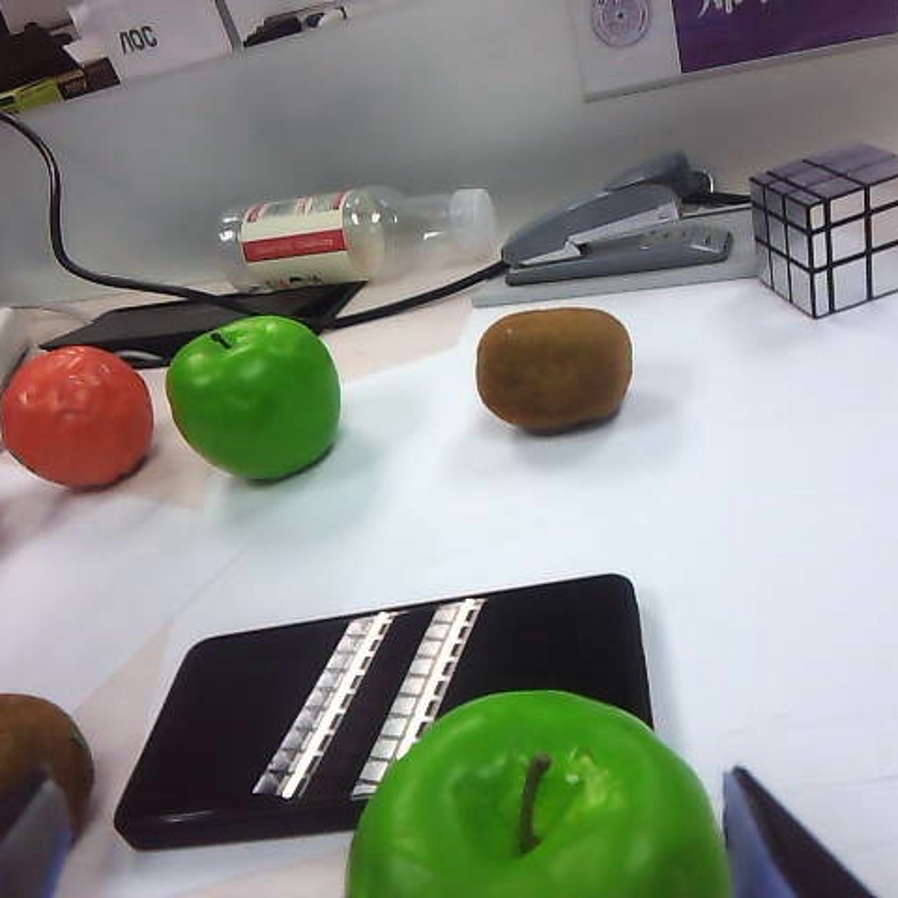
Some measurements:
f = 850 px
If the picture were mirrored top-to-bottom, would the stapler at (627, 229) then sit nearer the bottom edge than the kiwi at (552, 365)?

yes

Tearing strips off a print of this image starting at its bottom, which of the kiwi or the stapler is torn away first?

the kiwi

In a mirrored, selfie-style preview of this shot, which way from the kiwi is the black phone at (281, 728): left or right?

right

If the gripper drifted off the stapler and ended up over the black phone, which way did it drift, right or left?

left

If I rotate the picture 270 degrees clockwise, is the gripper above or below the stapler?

below

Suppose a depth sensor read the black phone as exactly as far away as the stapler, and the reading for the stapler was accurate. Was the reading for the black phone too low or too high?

too high

